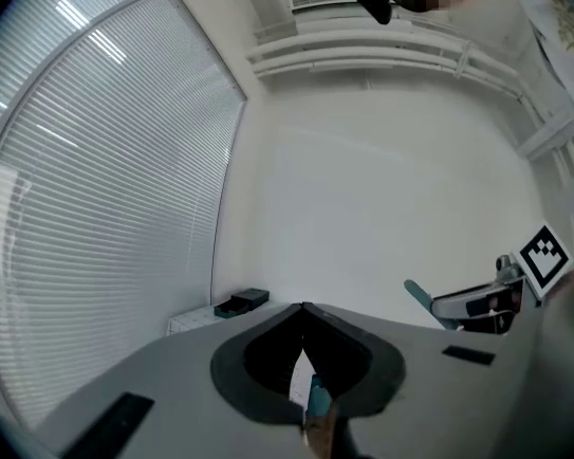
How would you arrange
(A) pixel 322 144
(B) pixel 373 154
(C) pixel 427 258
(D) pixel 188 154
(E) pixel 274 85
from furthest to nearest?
(E) pixel 274 85, (A) pixel 322 144, (B) pixel 373 154, (C) pixel 427 258, (D) pixel 188 154

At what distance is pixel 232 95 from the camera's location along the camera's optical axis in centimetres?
83.0

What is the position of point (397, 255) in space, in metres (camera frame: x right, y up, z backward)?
(0.633, -0.150, -0.788)

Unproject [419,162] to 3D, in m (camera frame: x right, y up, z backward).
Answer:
(0.853, 0.441, -0.800)

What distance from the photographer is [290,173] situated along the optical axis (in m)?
1.042

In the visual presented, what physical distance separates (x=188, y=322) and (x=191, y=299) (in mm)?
160

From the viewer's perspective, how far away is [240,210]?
1032mm

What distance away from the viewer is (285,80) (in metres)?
1.196

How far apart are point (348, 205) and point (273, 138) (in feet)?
2.514

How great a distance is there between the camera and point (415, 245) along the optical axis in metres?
0.762

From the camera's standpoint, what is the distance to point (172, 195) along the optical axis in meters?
0.592

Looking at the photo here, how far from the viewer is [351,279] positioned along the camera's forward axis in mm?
848

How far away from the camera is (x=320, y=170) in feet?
3.227

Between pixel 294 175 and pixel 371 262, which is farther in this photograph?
pixel 294 175

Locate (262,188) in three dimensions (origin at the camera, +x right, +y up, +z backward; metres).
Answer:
(-0.170, 0.283, -1.086)

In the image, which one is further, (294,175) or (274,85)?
(274,85)

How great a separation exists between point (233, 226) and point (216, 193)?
233 millimetres

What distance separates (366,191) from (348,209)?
160 mm

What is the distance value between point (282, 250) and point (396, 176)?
0.860 metres

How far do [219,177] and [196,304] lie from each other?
689 mm

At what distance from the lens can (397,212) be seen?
816 mm

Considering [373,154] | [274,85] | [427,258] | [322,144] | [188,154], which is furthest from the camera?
[274,85]

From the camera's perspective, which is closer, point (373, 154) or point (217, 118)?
point (217, 118)
